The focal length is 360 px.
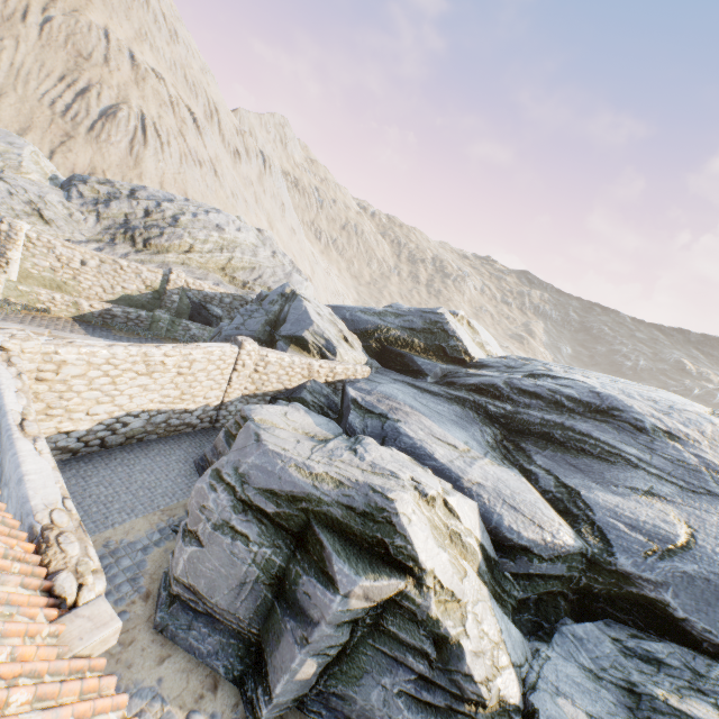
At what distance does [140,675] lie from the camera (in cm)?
552

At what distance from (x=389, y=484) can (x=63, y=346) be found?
7.36 meters

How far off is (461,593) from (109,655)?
19.0 ft

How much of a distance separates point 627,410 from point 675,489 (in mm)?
3166

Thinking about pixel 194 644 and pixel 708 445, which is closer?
pixel 194 644

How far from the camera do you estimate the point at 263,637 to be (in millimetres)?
5996

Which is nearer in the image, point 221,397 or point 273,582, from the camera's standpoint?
point 273,582

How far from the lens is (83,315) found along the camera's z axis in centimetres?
1603

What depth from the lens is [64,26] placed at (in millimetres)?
46656

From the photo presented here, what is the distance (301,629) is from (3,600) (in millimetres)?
4022

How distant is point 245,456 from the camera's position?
712cm

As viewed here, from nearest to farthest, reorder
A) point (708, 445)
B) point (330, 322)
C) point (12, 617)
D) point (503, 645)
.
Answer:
1. point (12, 617)
2. point (503, 645)
3. point (708, 445)
4. point (330, 322)

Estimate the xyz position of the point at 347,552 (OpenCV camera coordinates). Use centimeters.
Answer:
(-20, 323, 603)

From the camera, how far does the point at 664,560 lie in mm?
7688

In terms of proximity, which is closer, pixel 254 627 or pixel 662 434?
pixel 254 627

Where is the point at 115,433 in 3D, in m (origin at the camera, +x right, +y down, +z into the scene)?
(-6.46, 1.95, 9.51)

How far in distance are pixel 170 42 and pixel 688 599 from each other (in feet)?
316

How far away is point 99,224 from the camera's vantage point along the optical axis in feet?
70.0

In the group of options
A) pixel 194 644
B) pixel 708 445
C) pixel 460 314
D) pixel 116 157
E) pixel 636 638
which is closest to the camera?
pixel 194 644

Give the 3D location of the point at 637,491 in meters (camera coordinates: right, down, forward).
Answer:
(7.69, 3.65, 9.94)

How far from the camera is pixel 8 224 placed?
46.2 feet

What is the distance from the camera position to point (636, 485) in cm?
1013

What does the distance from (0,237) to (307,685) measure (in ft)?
61.3
